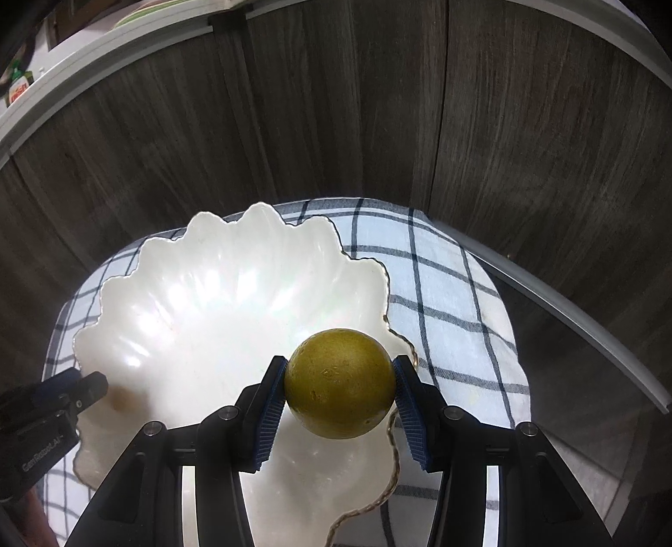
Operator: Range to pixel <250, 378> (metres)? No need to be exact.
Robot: ~0.19 m
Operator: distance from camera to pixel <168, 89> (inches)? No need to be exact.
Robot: ~12 in
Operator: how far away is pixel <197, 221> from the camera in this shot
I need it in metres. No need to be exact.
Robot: ~0.23 m
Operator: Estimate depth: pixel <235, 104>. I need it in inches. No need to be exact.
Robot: ~17 in
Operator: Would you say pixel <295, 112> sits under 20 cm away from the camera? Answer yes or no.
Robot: no
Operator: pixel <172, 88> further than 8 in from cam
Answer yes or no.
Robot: yes
